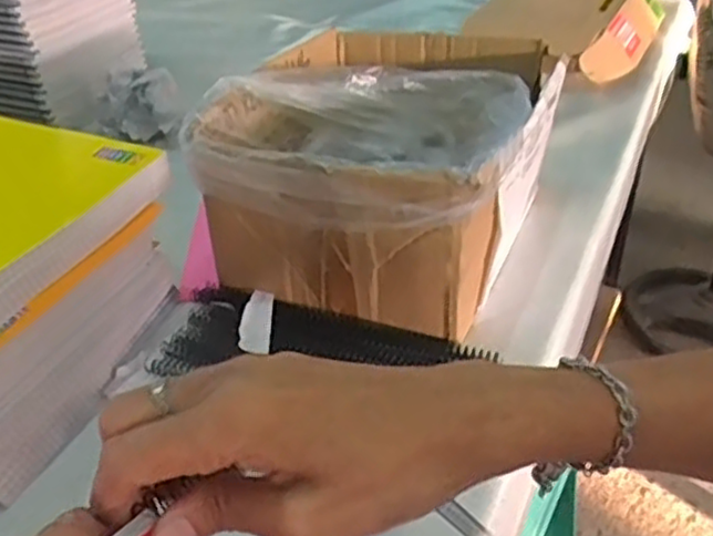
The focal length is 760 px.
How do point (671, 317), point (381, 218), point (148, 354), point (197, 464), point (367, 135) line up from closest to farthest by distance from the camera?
point (197, 464) < point (381, 218) < point (148, 354) < point (367, 135) < point (671, 317)

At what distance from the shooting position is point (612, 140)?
903 millimetres

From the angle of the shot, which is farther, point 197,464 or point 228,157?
point 228,157

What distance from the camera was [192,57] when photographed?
4.081ft

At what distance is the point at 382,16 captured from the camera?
140.1 centimetres

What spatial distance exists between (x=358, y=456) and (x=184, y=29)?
117.7 cm

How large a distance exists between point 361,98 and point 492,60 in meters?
0.15

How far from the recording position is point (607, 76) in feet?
3.25

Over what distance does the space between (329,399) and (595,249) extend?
558 millimetres

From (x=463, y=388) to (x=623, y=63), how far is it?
2.754ft

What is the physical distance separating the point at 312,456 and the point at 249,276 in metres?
0.42

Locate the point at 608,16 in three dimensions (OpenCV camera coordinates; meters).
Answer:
(0.343, -0.343, 1.042)

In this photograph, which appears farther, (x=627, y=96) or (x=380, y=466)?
(x=627, y=96)

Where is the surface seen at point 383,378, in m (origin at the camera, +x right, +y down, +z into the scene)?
(0.010, 0.039, 0.274)

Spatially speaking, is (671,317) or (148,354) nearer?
(148,354)

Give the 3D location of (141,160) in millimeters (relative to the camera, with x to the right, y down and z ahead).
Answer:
(-170, -85, 602)

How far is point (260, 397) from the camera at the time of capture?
0.25 m

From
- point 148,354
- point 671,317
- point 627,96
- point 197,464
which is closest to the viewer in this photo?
point 197,464

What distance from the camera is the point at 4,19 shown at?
0.87 metres

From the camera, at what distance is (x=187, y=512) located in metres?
0.27

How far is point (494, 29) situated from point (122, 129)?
531 millimetres

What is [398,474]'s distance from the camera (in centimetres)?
25.7

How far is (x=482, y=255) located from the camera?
603mm
